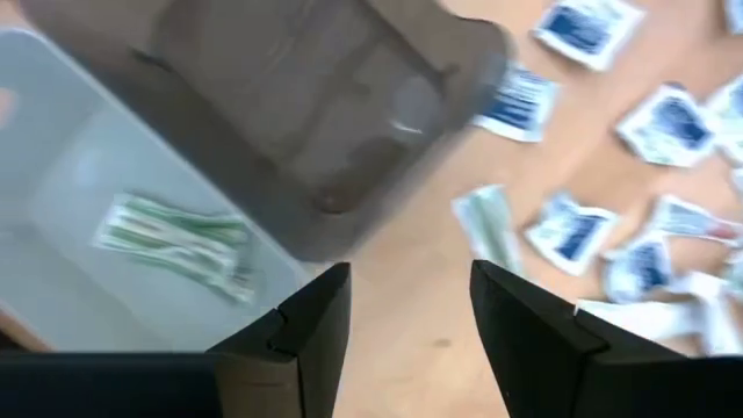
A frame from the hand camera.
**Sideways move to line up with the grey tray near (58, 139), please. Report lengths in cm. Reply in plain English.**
Measured left/right from the fingertips, the grey tray near (58, 139) sits 21.2 centimetres left.

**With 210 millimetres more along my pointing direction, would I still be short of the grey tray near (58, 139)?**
No.

